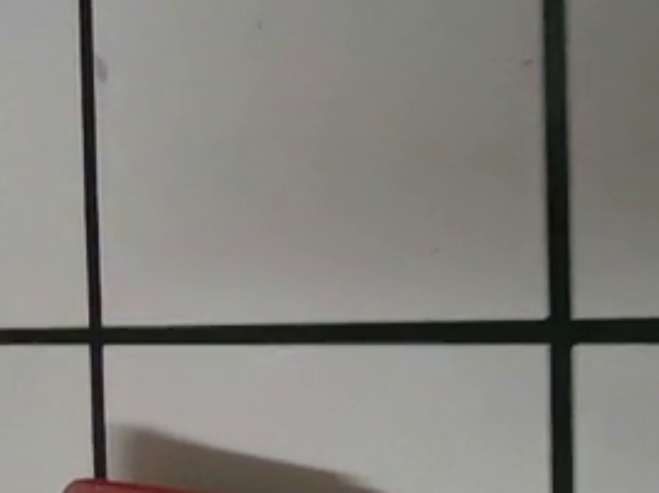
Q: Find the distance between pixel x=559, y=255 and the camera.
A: approx. 15.3cm
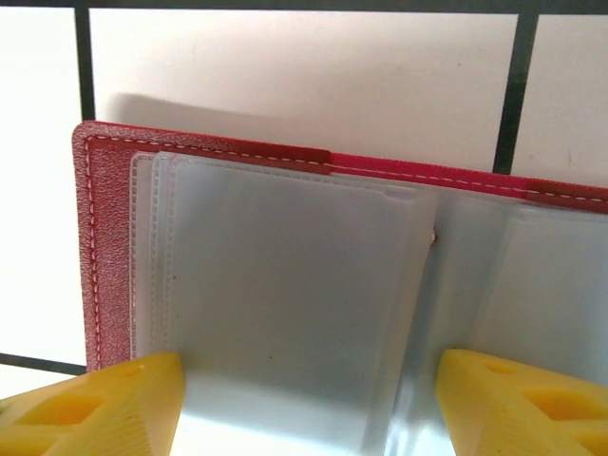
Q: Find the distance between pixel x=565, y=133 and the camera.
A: approx. 7.9cm
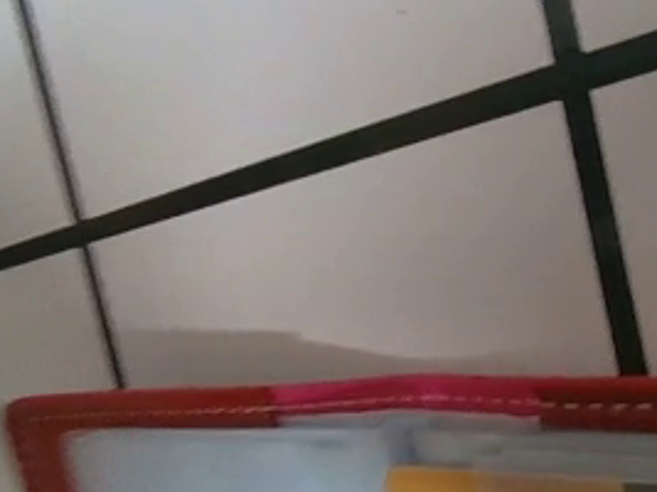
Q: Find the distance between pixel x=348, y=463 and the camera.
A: approx. 12.9cm
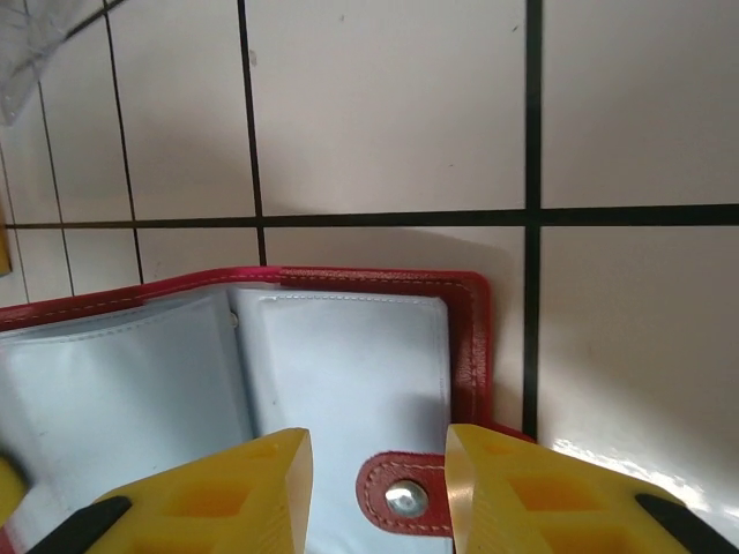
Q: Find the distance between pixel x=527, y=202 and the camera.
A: approx. 10.6cm
